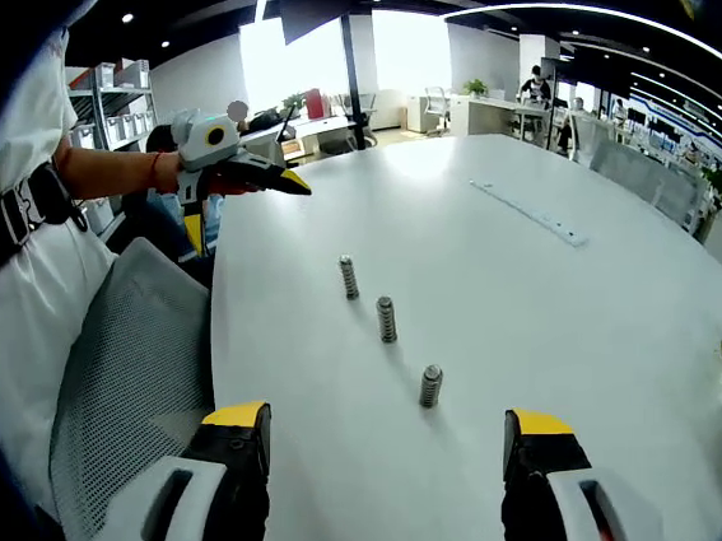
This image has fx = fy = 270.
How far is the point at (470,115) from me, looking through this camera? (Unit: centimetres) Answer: 317.9cm
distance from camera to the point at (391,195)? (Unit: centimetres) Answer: 54.7cm
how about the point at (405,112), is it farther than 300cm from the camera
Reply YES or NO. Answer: YES
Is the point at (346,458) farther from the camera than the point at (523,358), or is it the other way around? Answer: the point at (523,358)
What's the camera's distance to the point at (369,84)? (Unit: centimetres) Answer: 383.7cm
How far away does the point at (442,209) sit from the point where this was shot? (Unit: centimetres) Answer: 48.0cm
